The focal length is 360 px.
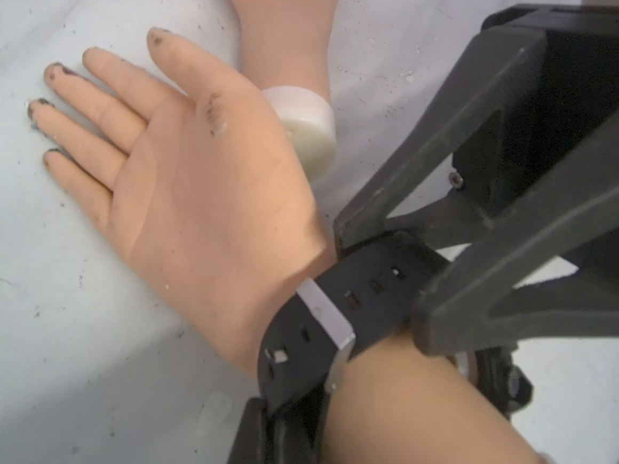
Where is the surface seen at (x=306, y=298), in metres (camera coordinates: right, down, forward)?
(-0.001, 0.016, 0.094)

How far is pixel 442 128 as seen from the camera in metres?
0.099

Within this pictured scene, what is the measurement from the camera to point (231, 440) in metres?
0.146

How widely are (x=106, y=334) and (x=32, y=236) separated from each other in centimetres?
5.5

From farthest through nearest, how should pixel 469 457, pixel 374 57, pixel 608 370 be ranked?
pixel 374 57 → pixel 608 370 → pixel 469 457

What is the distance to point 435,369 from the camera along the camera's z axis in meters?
0.093

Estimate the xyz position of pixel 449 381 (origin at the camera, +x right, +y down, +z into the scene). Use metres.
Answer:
(0.033, 0.034, 0.092)

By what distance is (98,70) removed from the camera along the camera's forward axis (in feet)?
0.514

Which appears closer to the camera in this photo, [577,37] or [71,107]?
[577,37]

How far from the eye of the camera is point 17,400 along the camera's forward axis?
13.1 centimetres

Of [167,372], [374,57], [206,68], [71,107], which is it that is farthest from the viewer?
[374,57]

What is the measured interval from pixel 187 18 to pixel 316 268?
0.189 m

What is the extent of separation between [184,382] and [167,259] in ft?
0.171

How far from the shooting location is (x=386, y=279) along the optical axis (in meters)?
0.094

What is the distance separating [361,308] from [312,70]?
4.61 inches

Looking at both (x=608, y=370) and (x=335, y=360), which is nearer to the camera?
(x=335, y=360)

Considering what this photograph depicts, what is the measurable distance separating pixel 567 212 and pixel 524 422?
0.478ft

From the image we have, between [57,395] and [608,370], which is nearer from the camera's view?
[57,395]

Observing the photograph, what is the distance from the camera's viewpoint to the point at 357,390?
89 mm

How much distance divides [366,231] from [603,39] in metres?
0.075

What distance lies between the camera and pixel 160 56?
13.3 cm

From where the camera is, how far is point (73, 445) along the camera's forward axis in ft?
0.432

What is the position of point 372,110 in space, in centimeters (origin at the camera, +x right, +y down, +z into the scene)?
(3.7, -7.0, 22.3)
